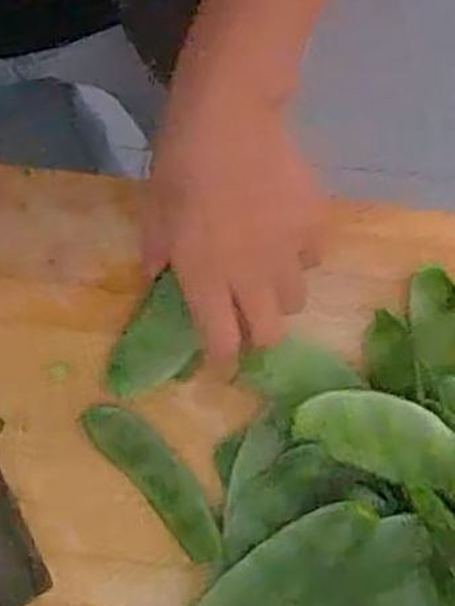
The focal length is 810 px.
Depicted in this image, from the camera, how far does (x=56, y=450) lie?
1.314 ft

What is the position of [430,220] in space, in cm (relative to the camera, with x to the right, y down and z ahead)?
(10.7, -4.4, 42.7)

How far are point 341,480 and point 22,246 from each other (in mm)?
197

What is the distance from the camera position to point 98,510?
1.295ft

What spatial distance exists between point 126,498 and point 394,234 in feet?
0.63

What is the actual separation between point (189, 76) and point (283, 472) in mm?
188

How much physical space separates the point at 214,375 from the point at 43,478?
0.315ft

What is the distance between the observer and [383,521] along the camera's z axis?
371 millimetres

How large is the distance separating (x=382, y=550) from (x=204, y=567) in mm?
82

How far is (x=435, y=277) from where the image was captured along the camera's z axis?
0.41 metres

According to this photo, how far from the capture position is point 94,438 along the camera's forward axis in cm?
40.2

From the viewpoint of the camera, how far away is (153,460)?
0.40m

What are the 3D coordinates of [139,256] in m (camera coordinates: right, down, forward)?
(-0.044, -0.024, 0.412)

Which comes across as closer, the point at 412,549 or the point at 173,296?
the point at 412,549

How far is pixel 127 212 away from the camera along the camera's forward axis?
1.370ft

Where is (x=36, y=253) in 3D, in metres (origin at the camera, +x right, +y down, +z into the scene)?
(-0.098, -0.026, 0.417)

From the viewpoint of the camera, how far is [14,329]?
0.41 m

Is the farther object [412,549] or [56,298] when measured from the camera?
[56,298]

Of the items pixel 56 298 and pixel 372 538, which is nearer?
pixel 372 538

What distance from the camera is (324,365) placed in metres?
0.40
